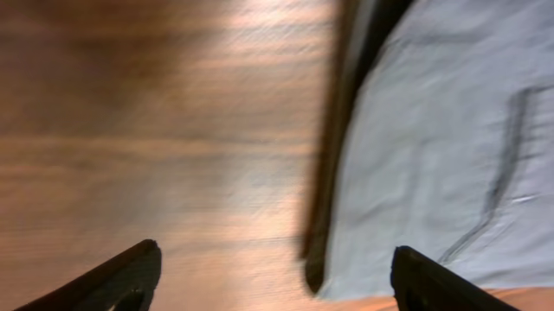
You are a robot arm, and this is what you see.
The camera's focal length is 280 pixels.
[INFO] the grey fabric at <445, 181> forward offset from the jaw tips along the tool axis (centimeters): 8.9
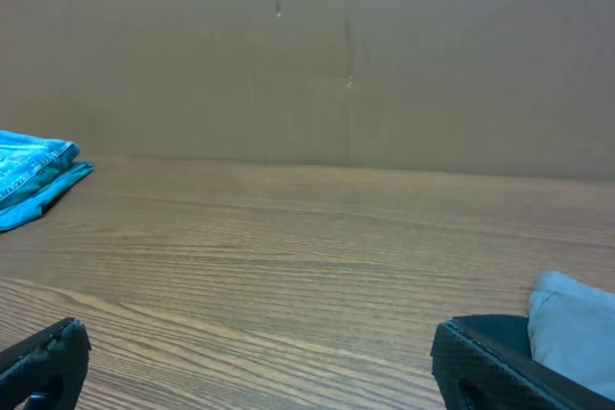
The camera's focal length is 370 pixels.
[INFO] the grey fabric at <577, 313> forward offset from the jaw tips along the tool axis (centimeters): 14.2
